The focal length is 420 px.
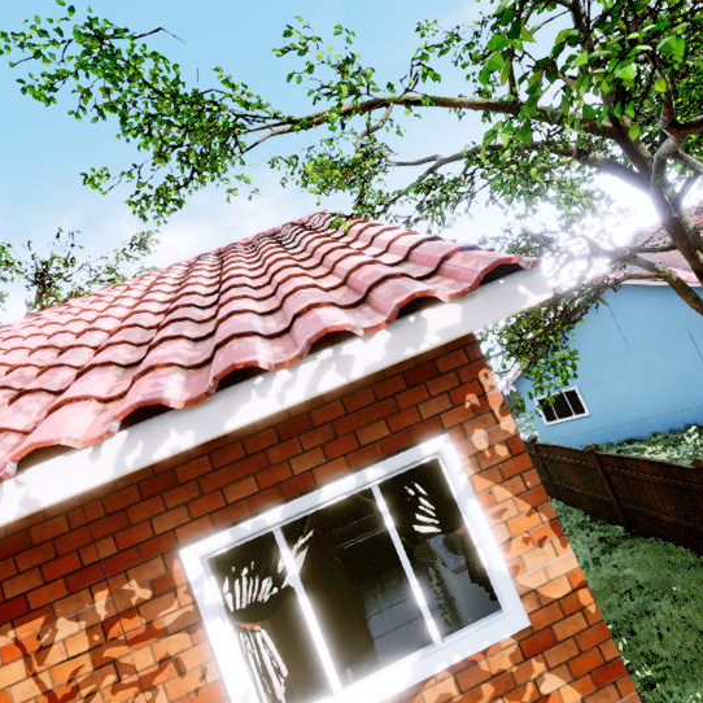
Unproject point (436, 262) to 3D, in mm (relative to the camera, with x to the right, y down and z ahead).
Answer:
(599, -631, 2952)

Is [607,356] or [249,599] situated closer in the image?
[249,599]

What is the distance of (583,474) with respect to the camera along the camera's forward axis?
12.7m

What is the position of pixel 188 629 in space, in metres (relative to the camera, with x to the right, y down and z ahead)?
(-1.07, 1.83, 2.72)

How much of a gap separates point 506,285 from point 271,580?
8.33 ft

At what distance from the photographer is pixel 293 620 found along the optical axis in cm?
428

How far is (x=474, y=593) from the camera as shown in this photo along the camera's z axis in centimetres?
366

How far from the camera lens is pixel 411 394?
10.0 feet

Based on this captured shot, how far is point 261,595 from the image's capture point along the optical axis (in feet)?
9.49

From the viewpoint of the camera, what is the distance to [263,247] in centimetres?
592

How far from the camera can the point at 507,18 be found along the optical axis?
2075mm

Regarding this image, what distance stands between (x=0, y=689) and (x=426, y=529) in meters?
2.92

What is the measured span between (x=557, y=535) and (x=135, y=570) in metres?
2.92

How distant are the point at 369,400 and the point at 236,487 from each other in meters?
1.10

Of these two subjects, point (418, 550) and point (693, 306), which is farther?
point (693, 306)

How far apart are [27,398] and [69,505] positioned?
828 mm

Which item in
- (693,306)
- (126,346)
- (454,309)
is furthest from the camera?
(693,306)

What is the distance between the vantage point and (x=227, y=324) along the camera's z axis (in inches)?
119

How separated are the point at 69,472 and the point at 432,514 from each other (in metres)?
2.34

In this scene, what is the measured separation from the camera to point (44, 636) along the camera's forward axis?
8.68 ft

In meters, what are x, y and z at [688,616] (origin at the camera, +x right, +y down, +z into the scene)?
(6.29, 4.96, 7.90)

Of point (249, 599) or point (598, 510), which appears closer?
point (249, 599)

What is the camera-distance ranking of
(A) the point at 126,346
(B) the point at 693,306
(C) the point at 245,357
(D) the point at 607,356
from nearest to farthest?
(C) the point at 245,357
(A) the point at 126,346
(B) the point at 693,306
(D) the point at 607,356
